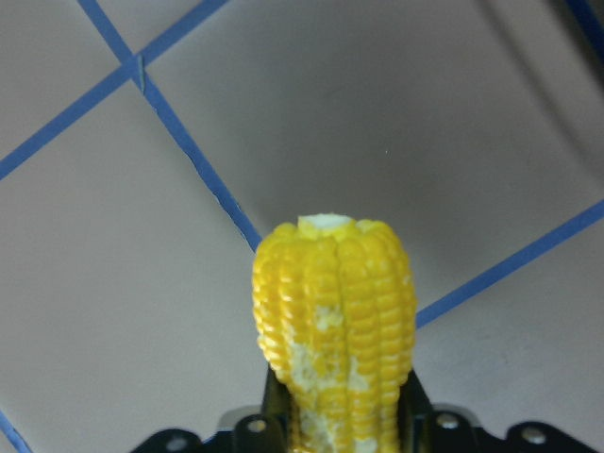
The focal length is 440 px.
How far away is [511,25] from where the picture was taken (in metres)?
0.257

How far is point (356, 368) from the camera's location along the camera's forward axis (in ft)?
0.446

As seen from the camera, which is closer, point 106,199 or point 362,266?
point 362,266

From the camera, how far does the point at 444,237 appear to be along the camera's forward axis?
27.9 centimetres

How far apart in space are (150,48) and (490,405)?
0.321m

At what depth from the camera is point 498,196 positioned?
0.272m

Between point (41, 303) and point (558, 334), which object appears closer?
point (558, 334)

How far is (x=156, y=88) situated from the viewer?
278 mm

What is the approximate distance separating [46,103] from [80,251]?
3.91 inches

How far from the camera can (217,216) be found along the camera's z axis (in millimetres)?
287

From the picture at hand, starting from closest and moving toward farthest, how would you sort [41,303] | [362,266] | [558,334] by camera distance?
1. [362,266]
2. [558,334]
3. [41,303]

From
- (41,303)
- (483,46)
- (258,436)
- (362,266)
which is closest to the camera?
(258,436)

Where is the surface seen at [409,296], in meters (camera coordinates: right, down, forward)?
(0.033, 0.021, 0.137)

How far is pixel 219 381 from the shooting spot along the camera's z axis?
305 millimetres

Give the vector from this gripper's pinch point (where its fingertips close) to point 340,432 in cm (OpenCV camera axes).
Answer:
(-0.4, -0.7, -5.1)

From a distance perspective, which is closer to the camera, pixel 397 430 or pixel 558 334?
pixel 397 430

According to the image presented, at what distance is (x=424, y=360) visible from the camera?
0.958ft

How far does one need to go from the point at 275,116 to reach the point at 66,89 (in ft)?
0.448

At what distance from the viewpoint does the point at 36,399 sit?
1.035 ft

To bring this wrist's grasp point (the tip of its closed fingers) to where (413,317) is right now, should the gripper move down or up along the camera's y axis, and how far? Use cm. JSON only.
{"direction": "up", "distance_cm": 2.9}

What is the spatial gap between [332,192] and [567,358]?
0.617 ft

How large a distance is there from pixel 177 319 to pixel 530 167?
0.249 metres

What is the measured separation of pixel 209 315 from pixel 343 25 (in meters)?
0.205

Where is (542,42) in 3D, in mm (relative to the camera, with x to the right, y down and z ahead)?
(140, -109, 257)

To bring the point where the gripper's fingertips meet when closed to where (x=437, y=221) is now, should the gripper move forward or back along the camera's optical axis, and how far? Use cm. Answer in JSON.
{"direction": "forward", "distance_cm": 11.7}

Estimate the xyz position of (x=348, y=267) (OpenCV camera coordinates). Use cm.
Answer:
(1.3, 1.2, 13.3)

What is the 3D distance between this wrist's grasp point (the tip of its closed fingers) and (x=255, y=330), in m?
0.146
